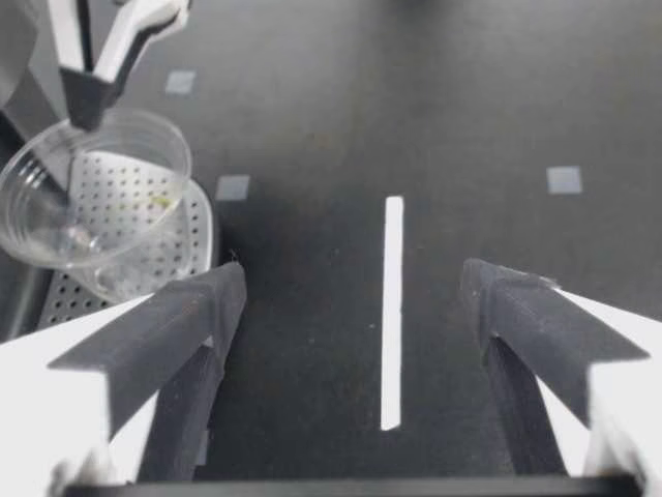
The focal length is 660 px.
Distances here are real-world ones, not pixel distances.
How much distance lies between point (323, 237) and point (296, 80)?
13.5cm

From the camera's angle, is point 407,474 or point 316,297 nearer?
point 407,474

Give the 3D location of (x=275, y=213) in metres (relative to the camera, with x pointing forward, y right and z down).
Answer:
(0.427, -0.049, -0.020)

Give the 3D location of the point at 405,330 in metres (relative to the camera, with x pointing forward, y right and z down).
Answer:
(0.380, 0.031, 0.049)

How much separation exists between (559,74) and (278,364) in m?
0.277

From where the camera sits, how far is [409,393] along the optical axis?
362 millimetres

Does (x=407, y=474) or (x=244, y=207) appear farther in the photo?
(x=244, y=207)

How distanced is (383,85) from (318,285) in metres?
0.161

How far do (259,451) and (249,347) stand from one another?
60 millimetres

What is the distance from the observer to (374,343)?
37.8cm

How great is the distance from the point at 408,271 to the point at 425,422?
0.091 meters

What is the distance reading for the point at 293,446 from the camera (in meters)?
0.354

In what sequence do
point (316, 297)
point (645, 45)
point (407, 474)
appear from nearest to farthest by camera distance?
1. point (407, 474)
2. point (316, 297)
3. point (645, 45)

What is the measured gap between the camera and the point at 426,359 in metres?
0.370

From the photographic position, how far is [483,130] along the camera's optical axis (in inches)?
17.41

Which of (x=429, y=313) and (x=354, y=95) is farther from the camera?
(x=354, y=95)

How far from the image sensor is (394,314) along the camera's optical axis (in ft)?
1.264

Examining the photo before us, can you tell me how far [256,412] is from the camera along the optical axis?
365 millimetres

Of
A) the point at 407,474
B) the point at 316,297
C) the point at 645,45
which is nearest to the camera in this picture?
the point at 407,474

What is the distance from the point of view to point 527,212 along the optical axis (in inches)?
16.10

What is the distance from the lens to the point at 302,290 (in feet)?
1.307

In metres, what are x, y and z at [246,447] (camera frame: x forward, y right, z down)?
(0.356, -0.057, 0.110)

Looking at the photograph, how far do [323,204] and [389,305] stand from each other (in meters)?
0.083
